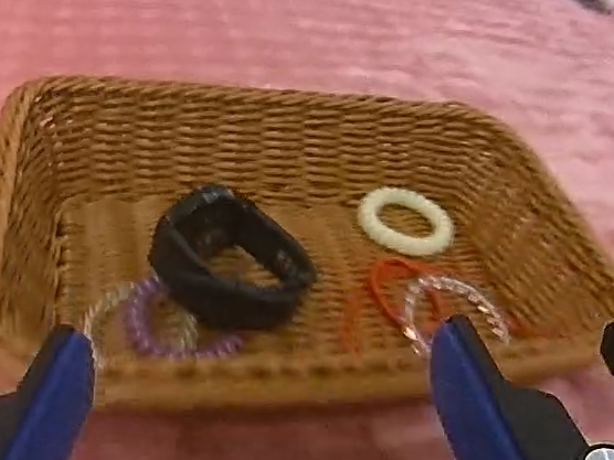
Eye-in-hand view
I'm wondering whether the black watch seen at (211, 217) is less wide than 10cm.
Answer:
yes
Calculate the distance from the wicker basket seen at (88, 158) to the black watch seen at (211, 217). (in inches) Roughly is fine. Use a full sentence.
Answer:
Taking depth into account, the wicker basket seen at (88, 158) and the black watch seen at (211, 217) are 4in apart.
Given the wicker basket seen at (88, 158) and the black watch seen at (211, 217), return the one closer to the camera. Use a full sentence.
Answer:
From the camera's viewpoint, the closer of the wicker basket seen at (88, 158) and the black watch seen at (211, 217) is the black watch.
